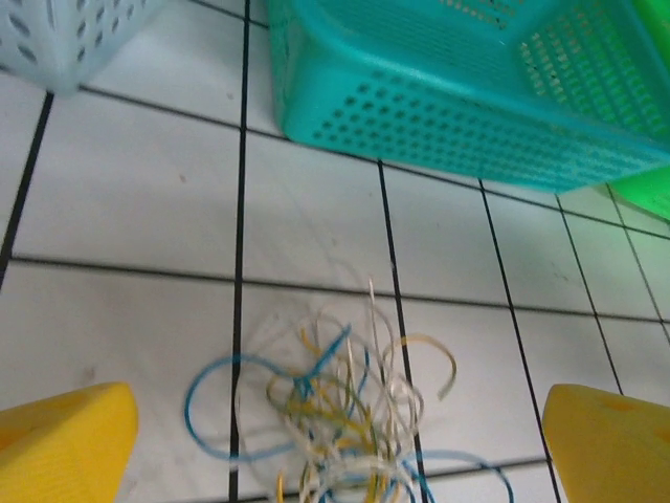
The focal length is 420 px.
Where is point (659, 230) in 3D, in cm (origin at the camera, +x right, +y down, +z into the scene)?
(36.4, -2.7, 45.7)

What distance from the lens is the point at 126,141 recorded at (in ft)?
0.71

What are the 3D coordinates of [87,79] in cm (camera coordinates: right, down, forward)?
(-13.1, -9.3, 21.9)

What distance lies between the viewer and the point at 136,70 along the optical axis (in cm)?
23.7

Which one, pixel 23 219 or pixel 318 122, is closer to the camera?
pixel 23 219

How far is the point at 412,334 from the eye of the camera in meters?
0.25

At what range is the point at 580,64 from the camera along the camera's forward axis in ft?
1.28

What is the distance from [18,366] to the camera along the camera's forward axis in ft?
0.53

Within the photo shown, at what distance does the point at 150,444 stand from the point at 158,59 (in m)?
0.21

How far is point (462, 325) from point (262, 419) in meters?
0.14

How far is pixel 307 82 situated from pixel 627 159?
0.797 ft

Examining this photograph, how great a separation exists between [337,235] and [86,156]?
0.14 meters

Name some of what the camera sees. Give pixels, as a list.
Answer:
- cables [345, 403]

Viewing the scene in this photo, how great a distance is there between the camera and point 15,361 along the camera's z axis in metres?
0.16

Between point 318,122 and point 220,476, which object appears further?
point 318,122

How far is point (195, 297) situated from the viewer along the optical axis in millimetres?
201

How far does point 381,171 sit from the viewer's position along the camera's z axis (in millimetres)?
294

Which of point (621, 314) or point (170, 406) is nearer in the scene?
point (170, 406)
